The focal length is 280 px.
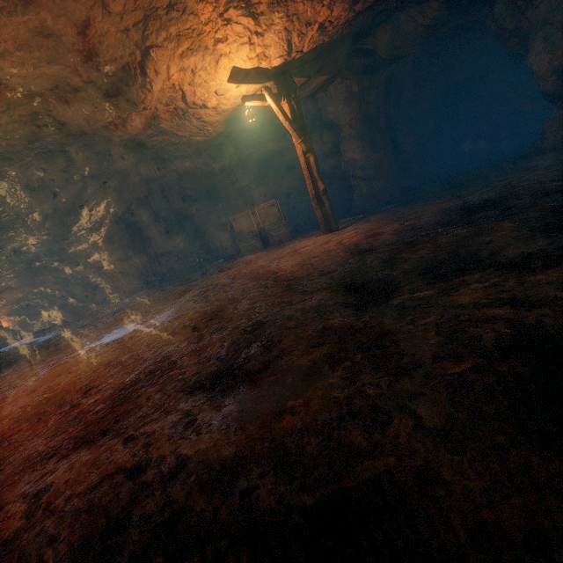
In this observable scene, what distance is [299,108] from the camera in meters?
8.04

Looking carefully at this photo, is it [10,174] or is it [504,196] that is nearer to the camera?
[504,196]

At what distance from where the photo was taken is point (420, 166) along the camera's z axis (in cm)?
1296

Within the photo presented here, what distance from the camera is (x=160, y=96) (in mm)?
7277

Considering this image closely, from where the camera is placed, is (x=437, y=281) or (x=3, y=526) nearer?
(x=3, y=526)

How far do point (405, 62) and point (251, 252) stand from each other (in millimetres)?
9625

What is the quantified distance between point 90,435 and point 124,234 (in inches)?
496

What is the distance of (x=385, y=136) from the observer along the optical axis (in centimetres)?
1186

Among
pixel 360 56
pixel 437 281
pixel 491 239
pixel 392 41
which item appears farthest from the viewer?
pixel 360 56

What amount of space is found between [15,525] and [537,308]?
313 centimetres

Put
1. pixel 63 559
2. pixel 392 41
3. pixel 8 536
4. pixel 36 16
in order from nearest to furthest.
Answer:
pixel 63 559 → pixel 8 536 → pixel 36 16 → pixel 392 41

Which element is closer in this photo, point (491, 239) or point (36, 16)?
point (491, 239)

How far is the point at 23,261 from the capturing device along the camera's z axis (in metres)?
17.6

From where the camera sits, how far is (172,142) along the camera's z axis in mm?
9844

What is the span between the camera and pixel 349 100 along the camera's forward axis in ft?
34.8

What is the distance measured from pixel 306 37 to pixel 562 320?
26.1 ft

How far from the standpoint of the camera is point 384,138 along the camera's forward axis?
11773 mm

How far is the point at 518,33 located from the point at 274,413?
37.8ft

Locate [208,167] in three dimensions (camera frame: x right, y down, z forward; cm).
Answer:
(-357, -553, 1366)

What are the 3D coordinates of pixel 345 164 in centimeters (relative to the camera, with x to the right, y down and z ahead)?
(270, -497, 1191)

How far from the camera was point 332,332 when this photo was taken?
7.66 feet

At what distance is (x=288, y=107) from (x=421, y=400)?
858cm

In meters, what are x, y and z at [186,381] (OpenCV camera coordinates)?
(-0.83, 0.87, 2.46)
